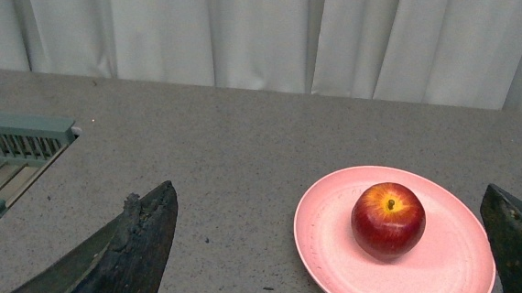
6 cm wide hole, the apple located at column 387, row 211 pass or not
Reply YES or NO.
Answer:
NO
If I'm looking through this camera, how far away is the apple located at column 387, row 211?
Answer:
The depth is 38.5 cm.
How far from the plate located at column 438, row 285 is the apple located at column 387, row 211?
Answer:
My estimate is 9.6 cm.
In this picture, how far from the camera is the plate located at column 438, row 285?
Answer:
Close to 38.7 cm.
